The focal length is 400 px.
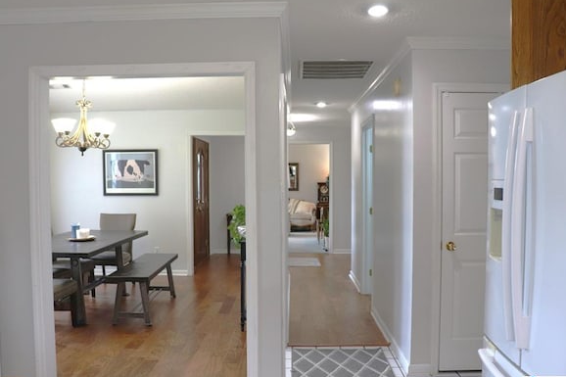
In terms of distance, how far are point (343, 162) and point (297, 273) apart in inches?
102

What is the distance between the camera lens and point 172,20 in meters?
2.24

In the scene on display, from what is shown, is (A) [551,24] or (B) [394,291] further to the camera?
(B) [394,291]

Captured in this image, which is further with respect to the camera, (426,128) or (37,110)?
(426,128)

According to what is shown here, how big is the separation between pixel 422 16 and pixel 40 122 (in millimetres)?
2331

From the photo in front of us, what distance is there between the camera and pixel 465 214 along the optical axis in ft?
9.24

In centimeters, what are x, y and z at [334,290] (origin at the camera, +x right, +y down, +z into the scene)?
(66, 132, 510)

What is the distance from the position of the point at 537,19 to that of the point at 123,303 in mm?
4582

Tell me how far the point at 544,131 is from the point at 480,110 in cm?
182

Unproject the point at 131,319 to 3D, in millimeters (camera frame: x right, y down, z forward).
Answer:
(-1556, 1350, 4050)

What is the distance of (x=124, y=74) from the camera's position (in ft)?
7.49

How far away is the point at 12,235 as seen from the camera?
7.64ft

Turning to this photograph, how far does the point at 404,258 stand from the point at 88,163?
15.6ft

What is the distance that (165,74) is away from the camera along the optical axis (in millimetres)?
2284

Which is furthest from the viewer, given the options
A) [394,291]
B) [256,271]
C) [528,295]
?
[394,291]

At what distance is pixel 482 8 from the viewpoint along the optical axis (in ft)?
7.41

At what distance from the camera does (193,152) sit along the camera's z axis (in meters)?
5.86

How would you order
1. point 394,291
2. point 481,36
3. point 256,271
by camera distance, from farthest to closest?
point 394,291, point 481,36, point 256,271

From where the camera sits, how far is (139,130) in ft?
18.7

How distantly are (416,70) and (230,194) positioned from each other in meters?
5.36

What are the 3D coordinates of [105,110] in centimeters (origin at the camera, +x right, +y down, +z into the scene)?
(-251, -111, 562)

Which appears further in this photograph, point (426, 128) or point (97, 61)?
point (426, 128)

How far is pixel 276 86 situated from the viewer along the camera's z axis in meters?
2.21
